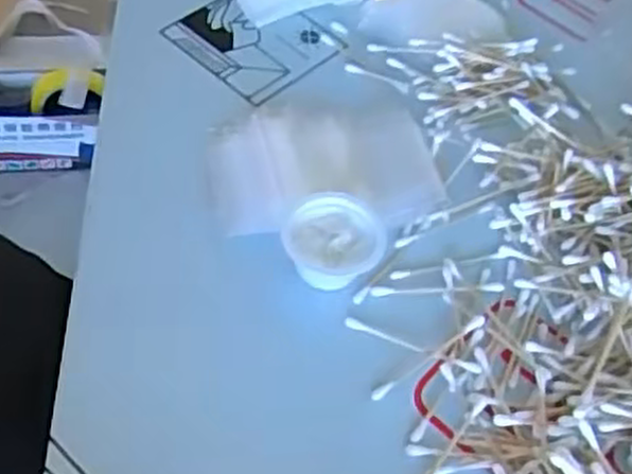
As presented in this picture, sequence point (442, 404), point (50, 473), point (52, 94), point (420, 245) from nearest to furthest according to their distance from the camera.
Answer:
point (50, 473) < point (442, 404) < point (420, 245) < point (52, 94)

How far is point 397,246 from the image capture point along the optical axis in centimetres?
45.8

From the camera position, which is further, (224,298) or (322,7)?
(322,7)

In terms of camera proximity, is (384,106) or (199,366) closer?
(199,366)

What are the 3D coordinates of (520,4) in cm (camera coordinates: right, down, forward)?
(15.0, -17.1, 60.9)

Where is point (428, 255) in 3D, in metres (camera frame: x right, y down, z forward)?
(0.064, 0.010, 0.467)

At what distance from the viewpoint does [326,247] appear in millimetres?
437

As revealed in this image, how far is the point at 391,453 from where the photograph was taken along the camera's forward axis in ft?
1.30

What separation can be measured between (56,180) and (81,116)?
4.82 inches

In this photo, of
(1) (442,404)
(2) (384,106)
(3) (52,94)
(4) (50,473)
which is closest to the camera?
(4) (50,473)

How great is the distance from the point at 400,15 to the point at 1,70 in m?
0.62

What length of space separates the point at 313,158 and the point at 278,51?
105mm

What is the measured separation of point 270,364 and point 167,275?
0.07m

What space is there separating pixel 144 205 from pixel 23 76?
61.1cm

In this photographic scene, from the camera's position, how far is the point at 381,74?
21.39 inches

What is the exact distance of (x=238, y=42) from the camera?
21.81 inches

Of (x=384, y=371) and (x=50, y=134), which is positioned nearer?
(x=384, y=371)

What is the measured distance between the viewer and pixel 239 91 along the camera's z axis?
20.64 inches

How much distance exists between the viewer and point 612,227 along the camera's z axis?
46.3 cm

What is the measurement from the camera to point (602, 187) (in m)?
0.48

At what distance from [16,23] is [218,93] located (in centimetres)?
67.9

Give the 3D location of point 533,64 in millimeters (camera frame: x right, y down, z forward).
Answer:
(143, -114, 545)

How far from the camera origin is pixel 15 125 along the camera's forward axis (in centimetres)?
96.6
